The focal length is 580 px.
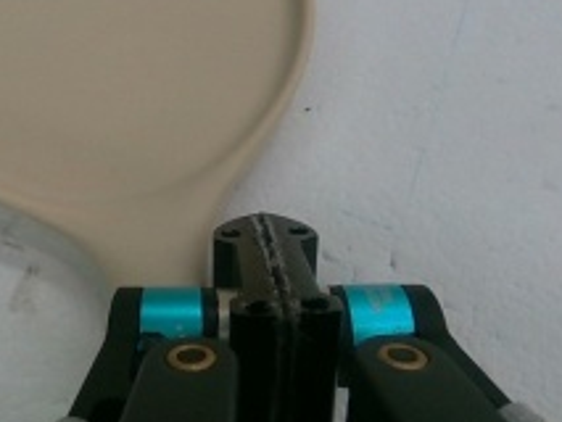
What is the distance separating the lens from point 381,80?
142 mm

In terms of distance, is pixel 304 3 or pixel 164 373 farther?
pixel 304 3

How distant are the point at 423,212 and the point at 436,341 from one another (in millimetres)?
51

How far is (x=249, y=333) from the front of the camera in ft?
0.239

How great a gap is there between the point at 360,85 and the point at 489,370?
2.72 inches

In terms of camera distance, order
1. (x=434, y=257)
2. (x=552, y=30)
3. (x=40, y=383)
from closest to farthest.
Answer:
(x=40, y=383)
(x=434, y=257)
(x=552, y=30)

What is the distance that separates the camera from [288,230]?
92 millimetres

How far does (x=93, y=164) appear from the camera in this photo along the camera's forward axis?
10.0cm

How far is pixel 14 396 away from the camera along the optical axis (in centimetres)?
9.9

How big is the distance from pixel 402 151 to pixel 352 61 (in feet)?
0.088

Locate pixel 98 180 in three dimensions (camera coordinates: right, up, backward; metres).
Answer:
(-0.033, 0.005, -0.100)

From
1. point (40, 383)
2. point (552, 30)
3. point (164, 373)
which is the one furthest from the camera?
point (552, 30)

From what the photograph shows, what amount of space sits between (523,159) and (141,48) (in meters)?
0.086

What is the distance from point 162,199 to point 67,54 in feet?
0.107

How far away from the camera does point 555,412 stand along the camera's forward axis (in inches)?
4.32

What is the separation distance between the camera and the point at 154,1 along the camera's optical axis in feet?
0.351

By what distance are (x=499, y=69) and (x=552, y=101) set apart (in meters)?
0.014

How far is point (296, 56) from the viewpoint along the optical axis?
12.3 cm

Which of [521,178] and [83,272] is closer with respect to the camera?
[83,272]

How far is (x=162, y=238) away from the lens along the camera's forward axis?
96 millimetres

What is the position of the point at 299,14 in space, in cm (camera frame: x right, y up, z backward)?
(0.4, 4.4, -13.3)

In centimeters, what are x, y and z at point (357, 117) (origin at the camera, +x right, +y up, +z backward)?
(1.7, 2.1, -13.6)

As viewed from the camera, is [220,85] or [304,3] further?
[304,3]
